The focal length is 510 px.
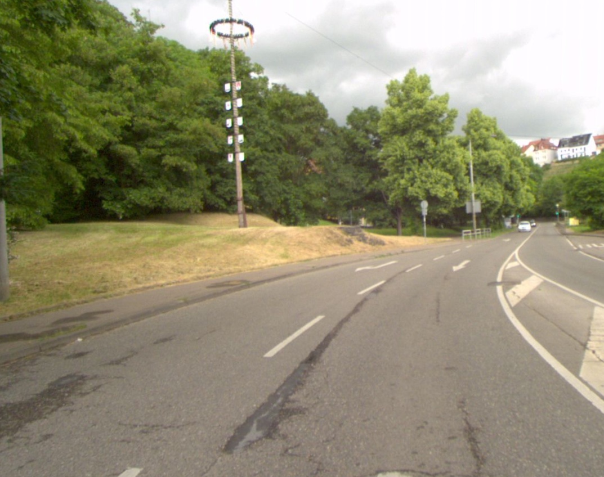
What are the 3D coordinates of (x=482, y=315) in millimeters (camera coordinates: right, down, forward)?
(3369, 1409, 9014)

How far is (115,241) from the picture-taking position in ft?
79.6

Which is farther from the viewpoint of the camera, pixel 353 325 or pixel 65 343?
pixel 353 325

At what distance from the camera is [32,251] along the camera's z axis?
2010cm

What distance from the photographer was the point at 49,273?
15.8m

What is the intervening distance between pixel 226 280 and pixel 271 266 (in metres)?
3.99

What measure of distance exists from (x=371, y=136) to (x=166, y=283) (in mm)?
52087

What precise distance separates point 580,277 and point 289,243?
1503 centimetres

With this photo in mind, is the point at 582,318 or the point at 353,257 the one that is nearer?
the point at 582,318

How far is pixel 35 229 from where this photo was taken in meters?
27.9

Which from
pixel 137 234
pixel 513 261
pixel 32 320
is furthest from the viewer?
pixel 137 234

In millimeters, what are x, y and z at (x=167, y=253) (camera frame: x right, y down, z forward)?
(-5001, 574, 21044)

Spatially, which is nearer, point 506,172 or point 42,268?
point 42,268

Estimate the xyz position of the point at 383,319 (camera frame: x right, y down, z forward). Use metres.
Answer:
(1.54, 1.47, 9.20)

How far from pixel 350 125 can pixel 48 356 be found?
62.2 meters

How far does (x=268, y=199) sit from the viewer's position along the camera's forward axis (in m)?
49.1

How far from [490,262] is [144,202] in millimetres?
26732

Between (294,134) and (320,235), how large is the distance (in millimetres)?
33280

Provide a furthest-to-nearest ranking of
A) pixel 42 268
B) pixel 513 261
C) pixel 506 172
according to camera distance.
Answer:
1. pixel 506 172
2. pixel 513 261
3. pixel 42 268

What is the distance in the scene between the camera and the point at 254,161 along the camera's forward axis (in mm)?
48700

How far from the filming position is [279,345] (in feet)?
25.2

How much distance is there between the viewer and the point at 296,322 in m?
9.42

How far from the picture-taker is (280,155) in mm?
50775
